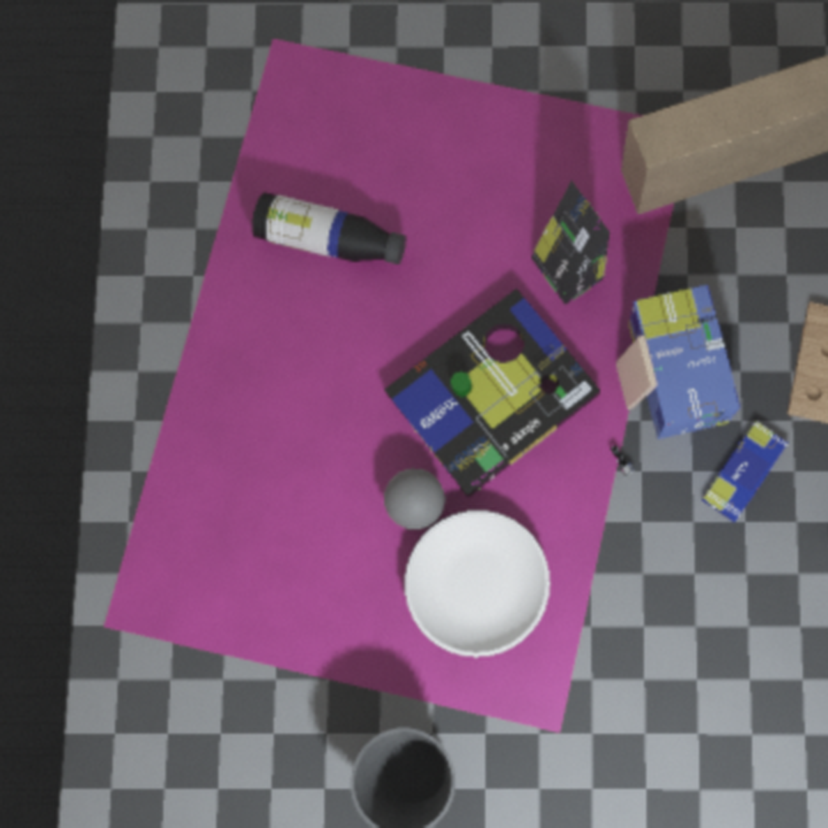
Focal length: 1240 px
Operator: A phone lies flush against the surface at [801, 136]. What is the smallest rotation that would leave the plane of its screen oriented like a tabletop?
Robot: 90°.
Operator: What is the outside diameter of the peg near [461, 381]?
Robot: 0.8 in.
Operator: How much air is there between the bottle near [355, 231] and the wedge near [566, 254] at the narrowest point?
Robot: 4.9 in.
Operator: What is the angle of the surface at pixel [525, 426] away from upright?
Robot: 89°.
